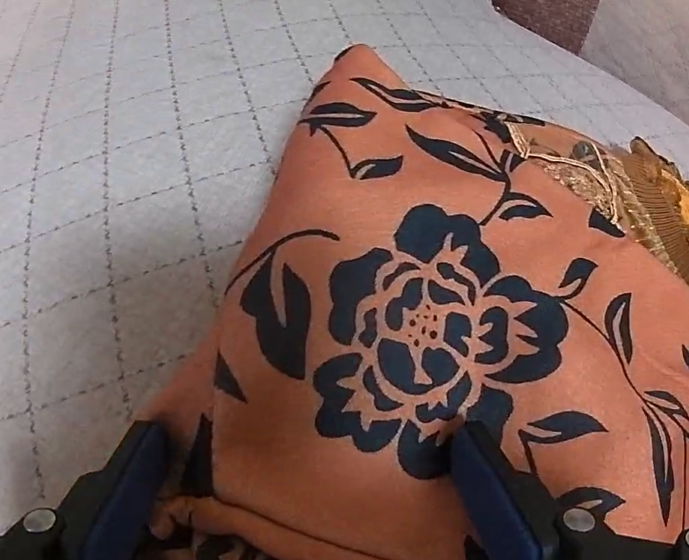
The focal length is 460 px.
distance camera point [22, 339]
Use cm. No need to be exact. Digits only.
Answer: 12
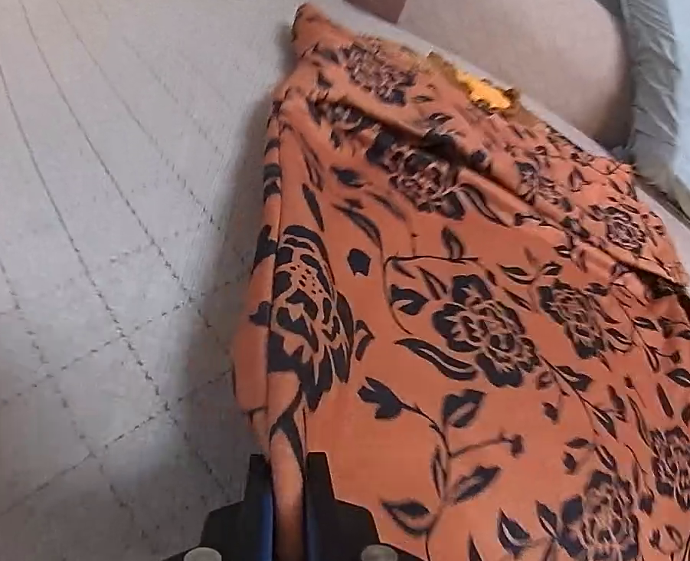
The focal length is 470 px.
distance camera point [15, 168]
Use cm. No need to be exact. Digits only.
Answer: 20
